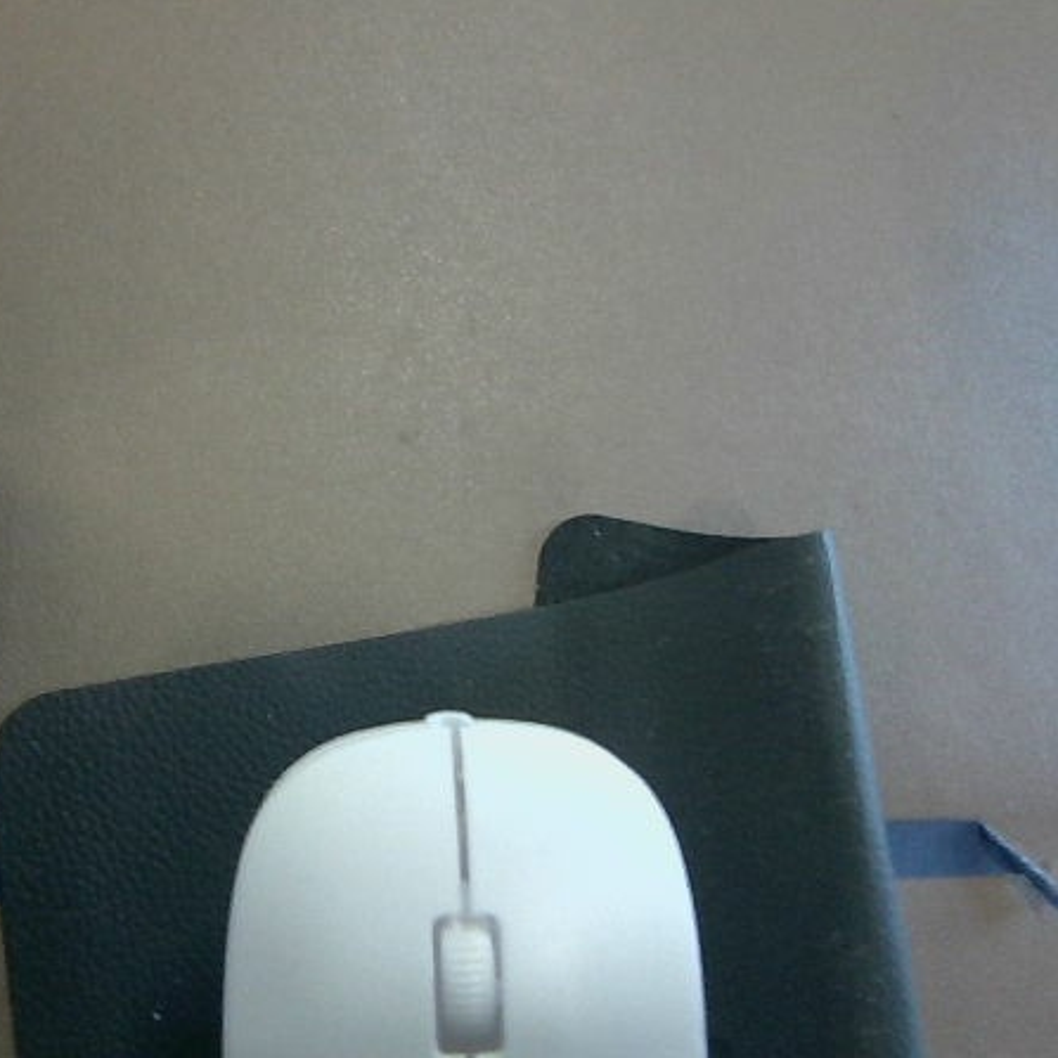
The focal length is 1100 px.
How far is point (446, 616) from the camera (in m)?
0.197
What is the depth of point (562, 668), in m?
0.189
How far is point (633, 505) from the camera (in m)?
0.212
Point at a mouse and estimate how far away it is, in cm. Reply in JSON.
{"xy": [462, 881], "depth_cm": 13.6}
